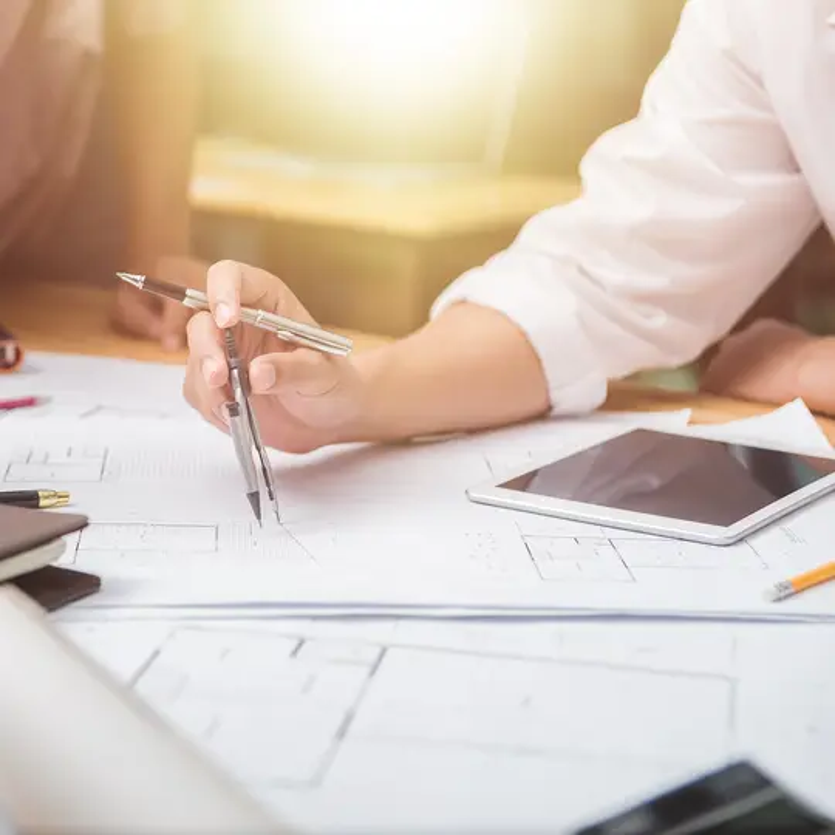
Q: Sanity check: how long is the pen near (249,316) really (centimeters)?
A: Roughly 14cm.
Q: Measure the tablet screen near (676,477) for me, longest side. Report lengths in centimeters.
A: Roughly 18cm.
Q: Which one is farther, camera-wise: the shirt cuff near (538,325) or the pen near (249,316)?
A: The shirt cuff.
